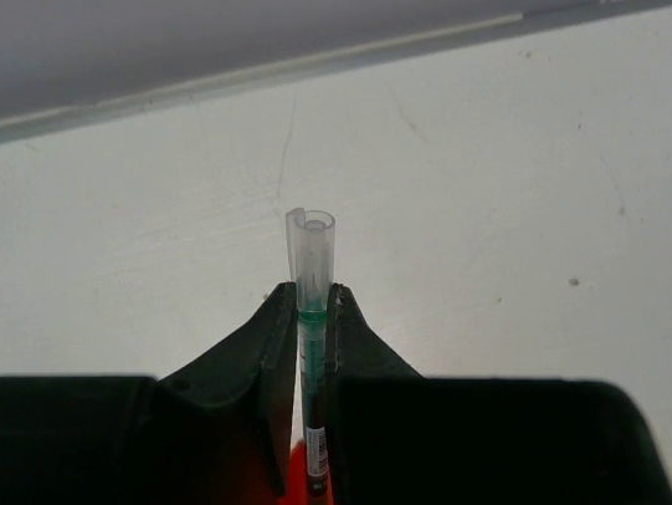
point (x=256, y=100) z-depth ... 376 mm
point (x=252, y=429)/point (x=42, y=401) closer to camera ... Point (x=42, y=401)
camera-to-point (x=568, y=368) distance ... 307 mm
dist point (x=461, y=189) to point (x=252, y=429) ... 318 mm
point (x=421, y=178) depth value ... 356 mm
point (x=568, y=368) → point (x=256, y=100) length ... 291 mm
